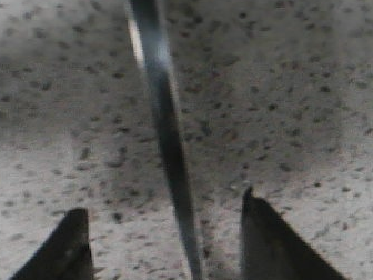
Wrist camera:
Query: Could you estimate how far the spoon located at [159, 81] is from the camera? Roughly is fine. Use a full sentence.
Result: From where the picture was taken, the spoon located at [159, 81] is about 13 cm away.
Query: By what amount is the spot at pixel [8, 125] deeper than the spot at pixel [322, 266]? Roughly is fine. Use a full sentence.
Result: In this image, the spot at pixel [8, 125] is behind the spot at pixel [322, 266] by roughly 5 cm.
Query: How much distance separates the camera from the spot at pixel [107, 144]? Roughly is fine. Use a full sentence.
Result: The spot at pixel [107, 144] is at a depth of 14 cm.
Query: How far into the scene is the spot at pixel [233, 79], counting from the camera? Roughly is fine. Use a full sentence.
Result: The camera is separated from the spot at pixel [233, 79] by 14 cm.
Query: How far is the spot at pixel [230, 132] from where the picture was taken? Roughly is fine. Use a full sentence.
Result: The distance from the camera to the spot at pixel [230, 132] is 14 cm.
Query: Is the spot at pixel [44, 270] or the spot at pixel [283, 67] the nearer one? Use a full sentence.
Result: Of the spot at pixel [44, 270] and the spot at pixel [283, 67], the one in front from the camera's view is the spot at pixel [44, 270].
